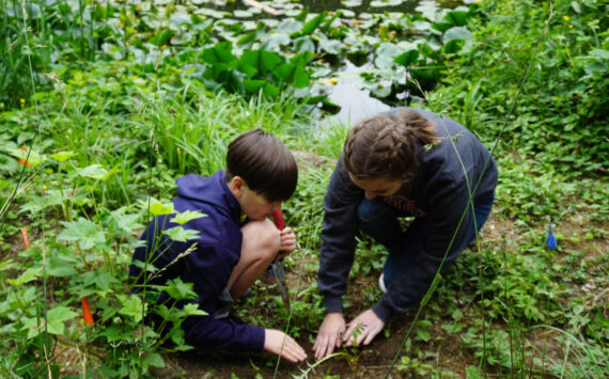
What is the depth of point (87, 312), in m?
1.303
